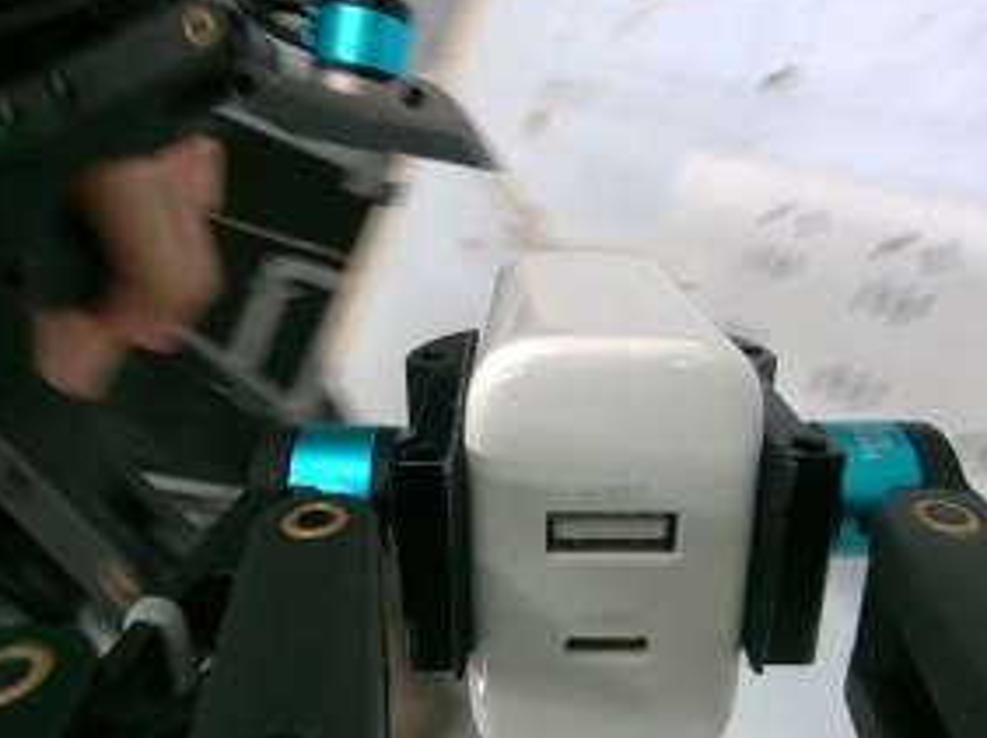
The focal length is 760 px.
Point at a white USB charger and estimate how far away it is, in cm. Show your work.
Pixel: (610, 508)
Endpoints: (470, 508), (754, 508)
Apparent size = 754 - 470 = 284 px
Physical size: about 2.9 cm
Depth = focal length * physical size / apparent size = 760 * 2.9 / 284 = 7.8 cm
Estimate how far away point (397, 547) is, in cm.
7.8
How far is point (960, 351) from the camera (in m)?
0.179
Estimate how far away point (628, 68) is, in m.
0.368
